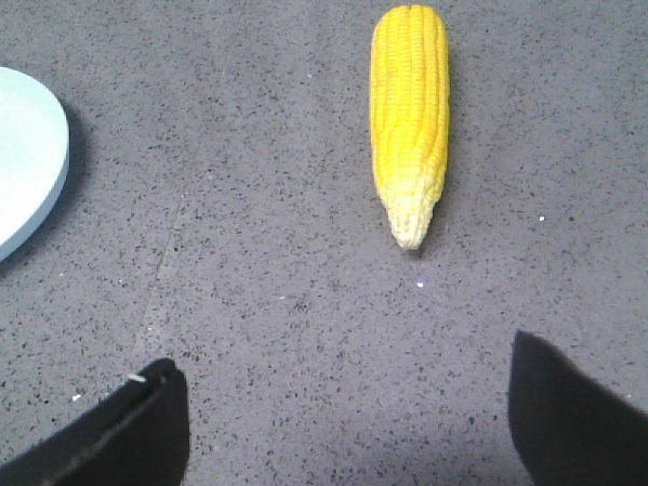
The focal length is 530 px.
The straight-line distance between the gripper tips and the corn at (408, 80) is 0.245 m.
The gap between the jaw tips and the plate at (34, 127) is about 0.340 m.
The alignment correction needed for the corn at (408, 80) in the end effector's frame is 0.035 m right and 0.052 m up.
